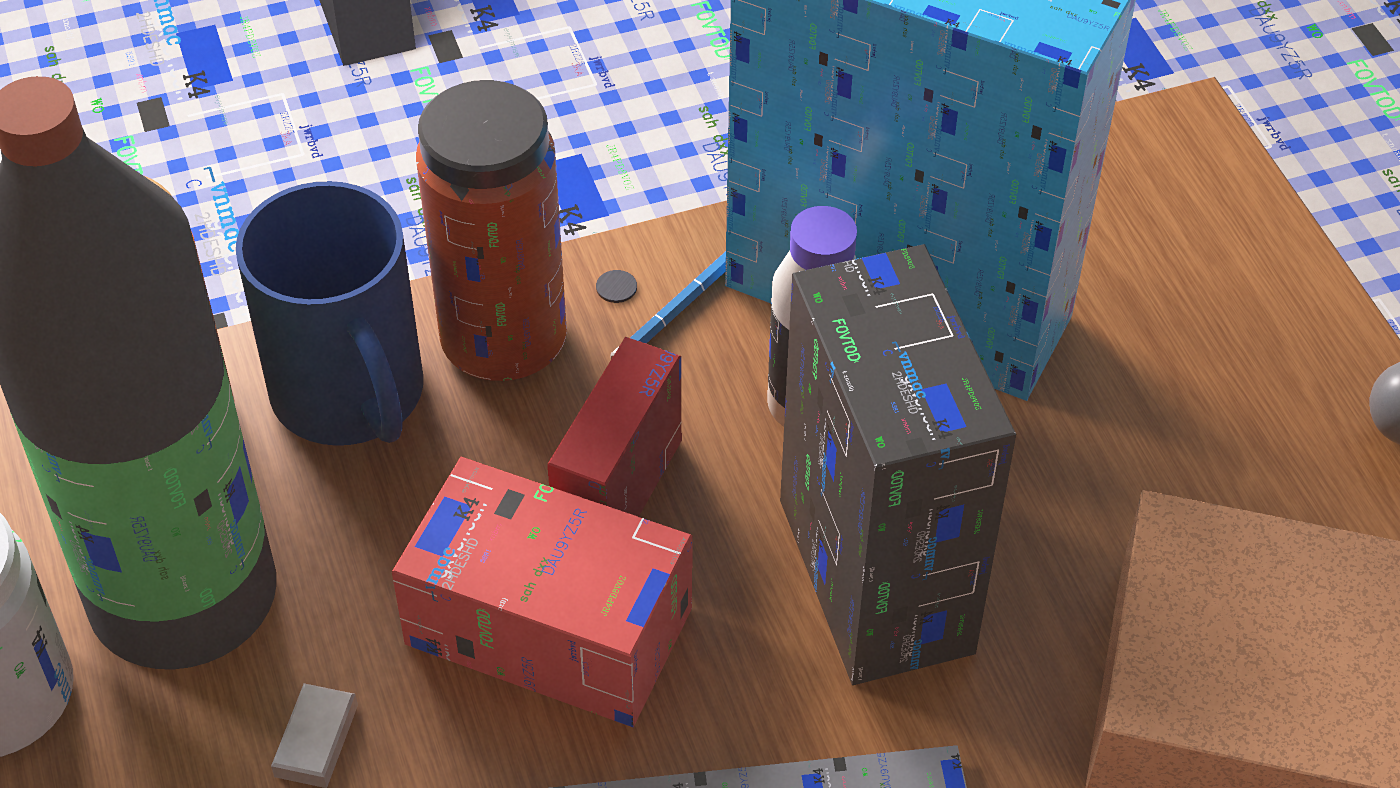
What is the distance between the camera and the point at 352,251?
111.4 centimetres

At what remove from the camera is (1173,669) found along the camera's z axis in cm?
96.2

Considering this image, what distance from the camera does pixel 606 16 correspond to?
2614 mm

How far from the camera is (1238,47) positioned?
2.586 meters

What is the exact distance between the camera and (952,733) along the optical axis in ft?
3.334

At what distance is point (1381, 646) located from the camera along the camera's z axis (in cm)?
97.0

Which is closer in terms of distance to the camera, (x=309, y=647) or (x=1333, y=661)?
(x=1333, y=661)

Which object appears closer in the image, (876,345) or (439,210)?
(876,345)

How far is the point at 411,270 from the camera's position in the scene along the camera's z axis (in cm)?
237.1

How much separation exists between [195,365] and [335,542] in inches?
7.59

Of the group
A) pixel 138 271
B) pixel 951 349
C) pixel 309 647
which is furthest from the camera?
pixel 309 647

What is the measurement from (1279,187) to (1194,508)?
0.282 metres

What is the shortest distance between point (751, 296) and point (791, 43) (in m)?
0.183

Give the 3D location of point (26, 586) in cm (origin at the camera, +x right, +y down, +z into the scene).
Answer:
(-28.1, 8.0, 95.4)

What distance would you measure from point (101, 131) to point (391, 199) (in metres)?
0.340

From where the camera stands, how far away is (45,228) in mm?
836

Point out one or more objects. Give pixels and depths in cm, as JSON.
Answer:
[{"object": "jar", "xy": [492, 228], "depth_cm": 104.7}, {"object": "pencil", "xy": [680, 301], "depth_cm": 116.3}]

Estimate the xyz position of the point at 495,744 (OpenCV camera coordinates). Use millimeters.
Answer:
(-91, 155, 1012)
